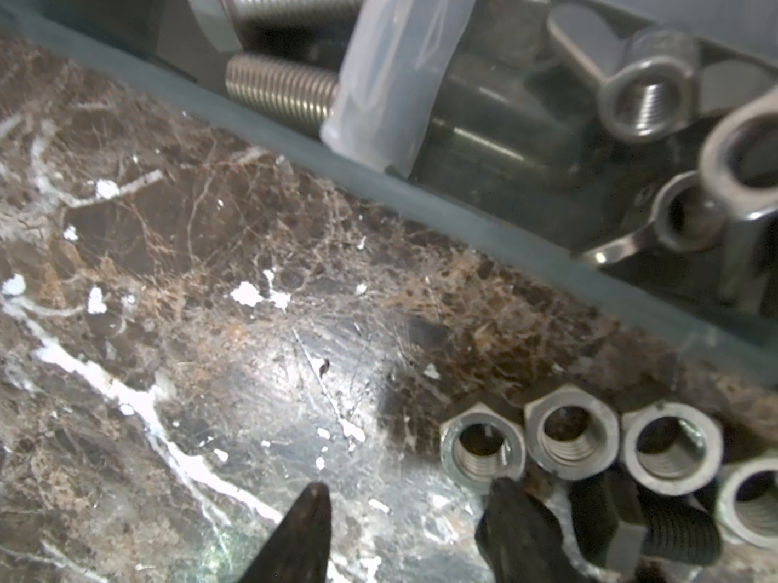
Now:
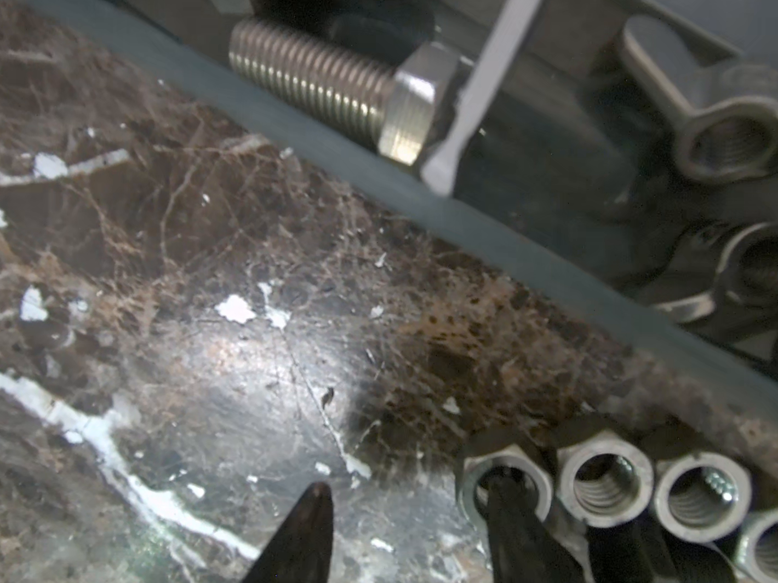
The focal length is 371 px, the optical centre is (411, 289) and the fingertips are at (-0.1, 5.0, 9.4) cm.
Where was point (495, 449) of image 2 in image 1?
[468, 406]
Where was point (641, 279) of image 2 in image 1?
[592, 239]
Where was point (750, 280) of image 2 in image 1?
[685, 227]
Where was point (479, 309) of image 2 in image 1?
[449, 281]
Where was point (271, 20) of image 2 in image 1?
[257, 52]
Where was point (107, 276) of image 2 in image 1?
[149, 273]
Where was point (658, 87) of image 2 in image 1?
[578, 63]
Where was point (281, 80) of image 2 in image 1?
[263, 97]
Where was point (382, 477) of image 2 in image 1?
[375, 441]
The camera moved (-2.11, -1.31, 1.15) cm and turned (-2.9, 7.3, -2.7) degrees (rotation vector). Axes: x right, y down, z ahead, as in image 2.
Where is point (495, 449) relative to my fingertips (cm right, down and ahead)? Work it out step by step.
Match in image 1: (468, 406)
Lens distortion: small
Corrected for the turn = (468, 406) rotated by (2.9, -7.3, 2.7) degrees = (415, 386)
Parallax in x = 415 - 495 = -80 px
Pixels from centre = 415 - 411 = 4 px
Depth = (focal length × move right - pixels from centre × move ahead) / parallax = (371 × (-2.11) - 4 × 1.15) / (-80) = (-782.81 - 4.6) / (-80) = -787.41 / (-80) = 9.8 cm
Right of the camera ≈ 2.2 cm
Down from the camera ≈ 4.0 cm
From the fingertips = (right, down, depth) - fingertips = (2.2, 4.0, 9.8) - (-0.1, 5.0, 9.4) = (2.3, -1.0, 0.4) cm
Would the fingertips close on that exact spot? maybe
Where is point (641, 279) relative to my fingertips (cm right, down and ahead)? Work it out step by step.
Match in image 1: (592, 239)
Lens distortion: small
Corrected for the turn = (592, 239) rotated by (2.9, -7.3, 2.7) degrees = (540, 230)
Parallax in x = 540 - 641 = -101 px
Pixels from centre = 540 - 411 = 129 px
Depth = (focal length × move right - pixels from centre × move ahead) / parallax = (371 × (-2.11) - 129 × 1.15) / (-101) = (-782.81 - 148.35) / (-101) = -931.16 / (-101) = 9.2 cm
Right of the camera = (x - centre x) × depth / focal length = (641 - 411) × 9.2 / 371 = 5.7 cm
Down from the camera = (y - centre y) × depth / focal length = (279 - 289) × 9.2 / 371 = -0.2 cm
From the fingertips = (right, down, depth) - fingertips = (5.7, -0.2, 9.2) - (-0.1, 5.0, 9.4) = (5.8, -5.2, -0.2) cm
Would the fingertips close on that exact spot? no
